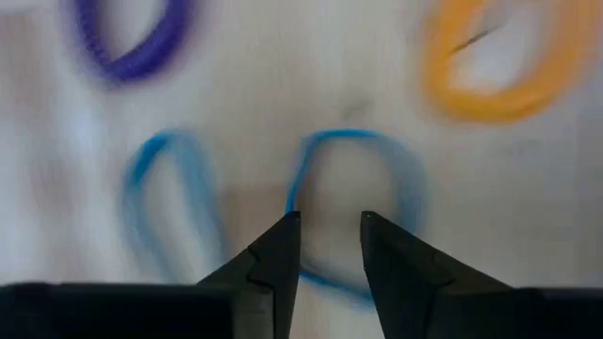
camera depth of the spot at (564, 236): 3.8 in
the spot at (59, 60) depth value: 4.5 in
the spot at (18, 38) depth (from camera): 4.5 in
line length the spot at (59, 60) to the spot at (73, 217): 2.4 in
